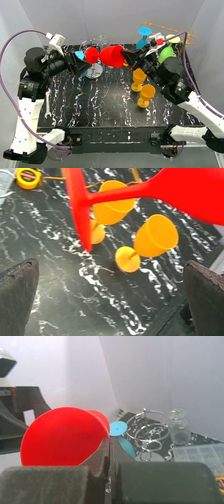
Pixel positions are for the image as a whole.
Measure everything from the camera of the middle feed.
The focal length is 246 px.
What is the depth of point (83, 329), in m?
0.537
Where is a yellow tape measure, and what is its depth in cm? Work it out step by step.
Location: (28, 177)
Edge pixels: (16, 174), (40, 183)
Apparent size = √((40 - 16)² + (183 - 174)²) = 26 px
True size ≈ 6.2 cm
Depth = focal length · true size / apparent size = 246 · 6.2 / 26 = 58.7 cm
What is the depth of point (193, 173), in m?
0.157
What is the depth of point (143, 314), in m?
0.617
